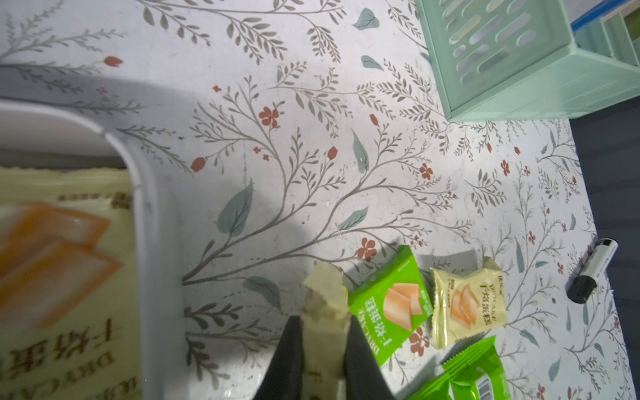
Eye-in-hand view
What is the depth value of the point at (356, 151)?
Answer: 6.6 in
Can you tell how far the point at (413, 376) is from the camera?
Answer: 6.2 in
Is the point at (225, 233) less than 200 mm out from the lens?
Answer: yes
